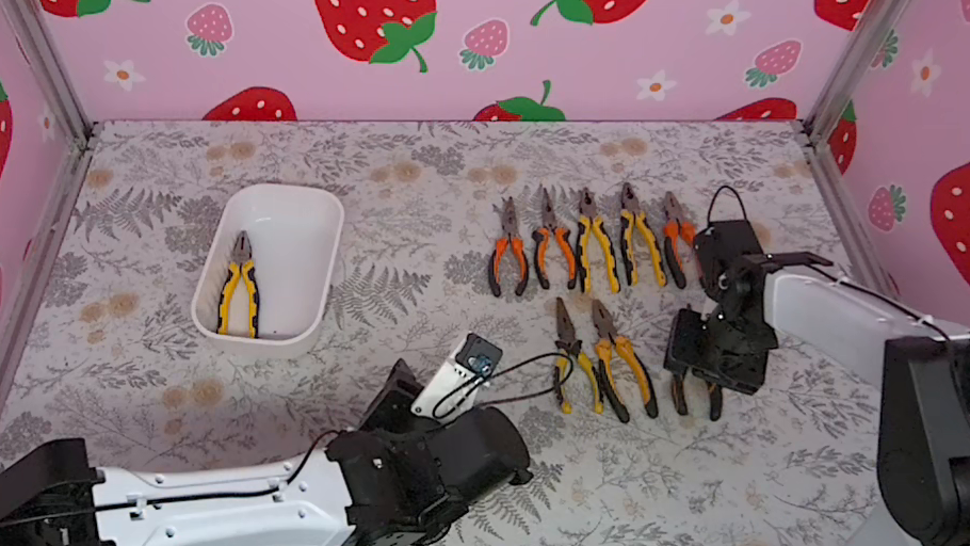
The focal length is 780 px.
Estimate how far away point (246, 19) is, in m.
1.121
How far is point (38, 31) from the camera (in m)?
1.102
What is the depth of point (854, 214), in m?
1.184
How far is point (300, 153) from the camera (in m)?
1.204
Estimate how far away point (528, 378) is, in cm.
96.1
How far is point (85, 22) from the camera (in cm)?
111.5
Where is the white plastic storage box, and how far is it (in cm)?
(294, 231), 109.1 cm
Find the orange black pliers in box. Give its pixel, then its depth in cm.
(539, 238), 108.8 cm
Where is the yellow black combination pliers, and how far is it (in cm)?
(242, 267), 104.8 cm
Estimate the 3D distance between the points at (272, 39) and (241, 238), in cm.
30.3
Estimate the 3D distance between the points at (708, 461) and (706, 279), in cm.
23.3
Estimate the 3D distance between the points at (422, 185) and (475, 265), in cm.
16.3
